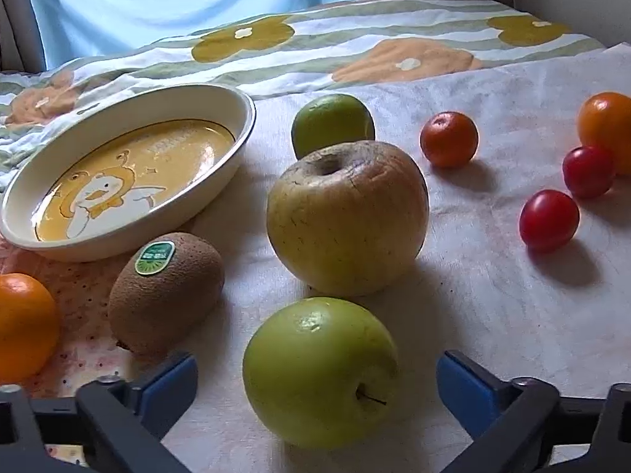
(1) How must the green apple near (321, 372) translate in the camera frame (left/right, up/down, forward/back) to arrive where the kiwi near (167, 295) is? Answer in centimeters.
Solution: 6.7 left; 1.9 up; 5.5 forward
(2) When the big yellowish apple near (349, 218) is the comparison point, does the cream plate near (19, 221) sit farther from the camera or closer to it?
Solution: farther
(3) Imagine someone sliding the kiwi over to the big yellowish apple near (349, 218). Right or left, in the image?
Solution: right
(4) relative to the cream plate near (19, 221), is the green apple near (321, 372) down or up in the photo
Solution: down
(5) The kiwi stays where it is. Does the big yellowish apple near (349, 218) need to move up or down in the image to get there?
Solution: down
(6) If the cream plate near (19, 221) were picked up and set down at the big yellowish apple near (349, 218), which way would it have moved across the image: left or right?
Solution: right
